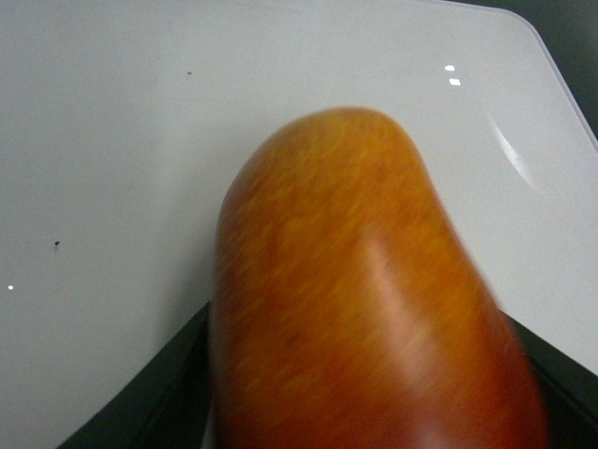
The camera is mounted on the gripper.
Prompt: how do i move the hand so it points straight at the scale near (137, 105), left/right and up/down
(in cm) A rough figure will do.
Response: 7 to the left, 4 up

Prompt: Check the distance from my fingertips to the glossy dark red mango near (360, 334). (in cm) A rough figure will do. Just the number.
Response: 4

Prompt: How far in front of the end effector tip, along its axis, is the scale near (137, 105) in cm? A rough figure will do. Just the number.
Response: 7

